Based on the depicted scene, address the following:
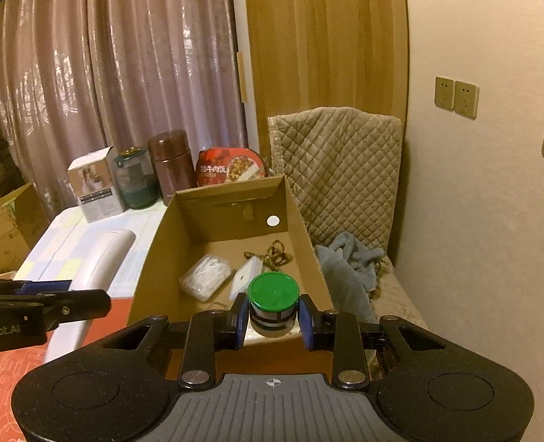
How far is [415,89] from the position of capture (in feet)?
2.277

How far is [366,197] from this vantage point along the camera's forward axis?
0.820 m

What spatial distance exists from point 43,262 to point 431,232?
118.1 cm

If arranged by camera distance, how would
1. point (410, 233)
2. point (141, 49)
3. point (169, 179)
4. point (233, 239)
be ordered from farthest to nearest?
point (141, 49) > point (410, 233) > point (169, 179) > point (233, 239)

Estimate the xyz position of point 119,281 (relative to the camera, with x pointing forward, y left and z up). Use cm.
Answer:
(47.2, 31.3, -12.0)

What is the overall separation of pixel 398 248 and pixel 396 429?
1.066 meters

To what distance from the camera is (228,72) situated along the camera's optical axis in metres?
1.345

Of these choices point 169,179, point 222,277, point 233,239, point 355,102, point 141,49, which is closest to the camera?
point 222,277

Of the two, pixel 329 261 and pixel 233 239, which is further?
pixel 329 261

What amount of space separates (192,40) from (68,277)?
1.325 metres

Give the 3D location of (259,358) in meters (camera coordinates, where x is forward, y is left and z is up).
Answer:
(0.227, 0.011, -0.129)

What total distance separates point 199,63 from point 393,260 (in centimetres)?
141.7

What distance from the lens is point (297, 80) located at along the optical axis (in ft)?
2.242

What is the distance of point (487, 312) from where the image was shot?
1.640 feet

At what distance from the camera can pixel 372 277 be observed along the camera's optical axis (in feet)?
2.500

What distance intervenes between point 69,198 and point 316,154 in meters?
1.819

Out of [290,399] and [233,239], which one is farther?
[233,239]

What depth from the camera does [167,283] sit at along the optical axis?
0.374 metres

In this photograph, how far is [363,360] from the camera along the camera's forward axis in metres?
0.062

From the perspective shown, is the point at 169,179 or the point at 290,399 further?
the point at 169,179

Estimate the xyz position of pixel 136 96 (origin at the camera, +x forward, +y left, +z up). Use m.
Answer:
(1.323, 0.808, 0.755)

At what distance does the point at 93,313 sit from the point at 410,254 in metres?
0.996

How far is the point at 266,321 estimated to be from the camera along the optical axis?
5.10 inches
